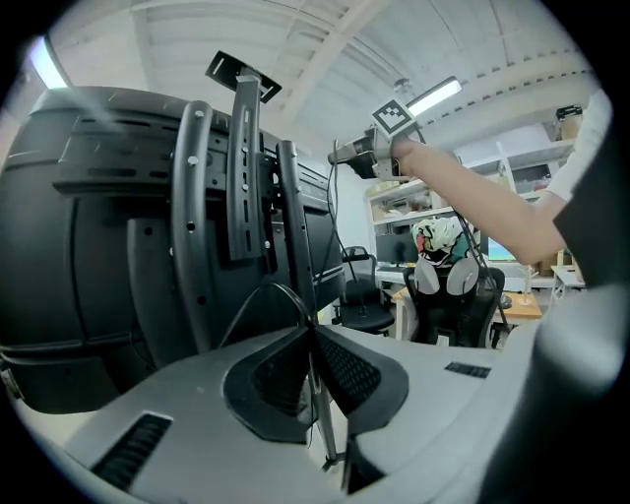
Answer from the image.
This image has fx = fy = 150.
I need the actual distance from the surface at (174, 242) to the small arch located at (265, 290), not the on-screen one. No need to be exact. -> Close to 24 centimeters.
More than 200 centimeters between the camera and the surface at (323, 168)? (yes/no) -> No.
Which is farther out, the surface at (220, 273) or the small arch located at (265, 290)? -> The more distant is the small arch located at (265, 290).
Report the depth value at the surface at (278, 222). No need to be exact. -> Approximately 40 centimeters.
The surface at (390, 252): how much farther than the surface at (398, 329)? No need to be exact. -> 95 centimeters.
